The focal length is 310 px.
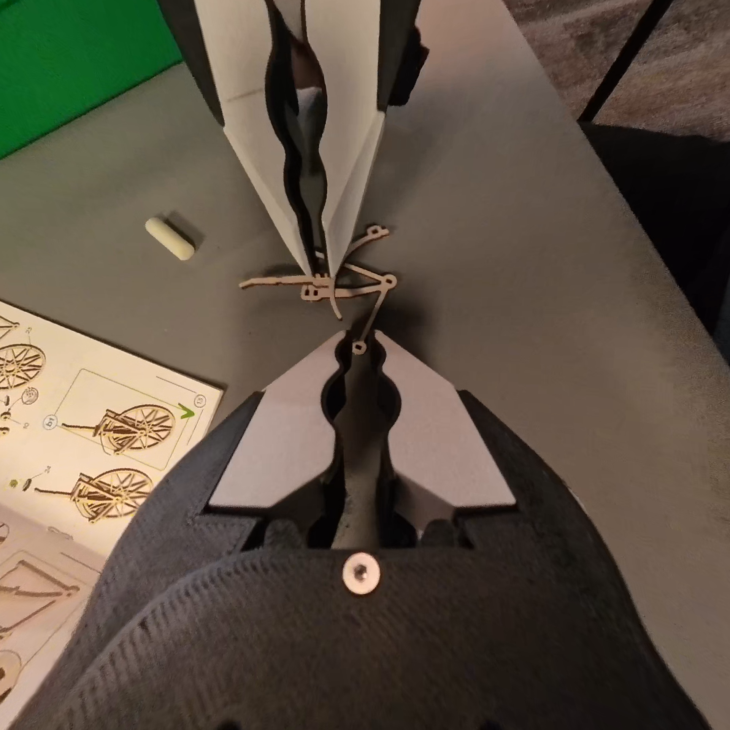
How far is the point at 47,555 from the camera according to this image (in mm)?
135

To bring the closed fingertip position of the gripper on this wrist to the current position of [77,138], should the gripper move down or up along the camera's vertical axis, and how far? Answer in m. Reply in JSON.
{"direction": "up", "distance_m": 0.126}

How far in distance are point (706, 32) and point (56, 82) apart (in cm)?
181.5

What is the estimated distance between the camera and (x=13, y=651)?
0.111 meters

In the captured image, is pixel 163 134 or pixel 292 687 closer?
pixel 292 687

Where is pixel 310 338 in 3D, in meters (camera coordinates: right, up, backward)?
(-0.028, 0.014, -0.156)

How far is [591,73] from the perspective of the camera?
99.8 centimetres

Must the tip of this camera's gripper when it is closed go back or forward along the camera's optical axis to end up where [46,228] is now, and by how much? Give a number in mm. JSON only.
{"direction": "forward", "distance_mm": 26}

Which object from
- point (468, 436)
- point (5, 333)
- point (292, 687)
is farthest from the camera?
point (5, 333)

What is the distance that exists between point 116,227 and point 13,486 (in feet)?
0.469

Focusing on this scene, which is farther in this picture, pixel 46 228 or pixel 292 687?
pixel 46 228

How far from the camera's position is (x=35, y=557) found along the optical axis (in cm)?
13.4

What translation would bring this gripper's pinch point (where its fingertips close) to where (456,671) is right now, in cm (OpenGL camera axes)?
(1.2, -5.6, 11.1)

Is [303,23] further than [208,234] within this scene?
No

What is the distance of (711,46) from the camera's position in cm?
100.0

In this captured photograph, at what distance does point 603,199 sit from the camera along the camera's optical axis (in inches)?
6.37

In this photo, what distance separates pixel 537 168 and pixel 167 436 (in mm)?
239

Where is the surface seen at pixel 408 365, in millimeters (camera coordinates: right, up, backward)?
(15, 0, -108)

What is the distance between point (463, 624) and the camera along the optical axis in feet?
0.147

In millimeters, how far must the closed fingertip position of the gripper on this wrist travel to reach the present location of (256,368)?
57

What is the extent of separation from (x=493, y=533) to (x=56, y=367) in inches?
8.41

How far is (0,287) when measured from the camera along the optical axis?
0.172m

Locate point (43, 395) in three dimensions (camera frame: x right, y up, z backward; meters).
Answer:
(-0.164, -0.016, -0.157)

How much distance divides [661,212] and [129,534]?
15.34 inches

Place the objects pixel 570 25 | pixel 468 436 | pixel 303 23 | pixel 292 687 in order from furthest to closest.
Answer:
1. pixel 570 25
2. pixel 303 23
3. pixel 468 436
4. pixel 292 687

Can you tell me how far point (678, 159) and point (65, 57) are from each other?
443mm

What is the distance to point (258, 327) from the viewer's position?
0.522ft
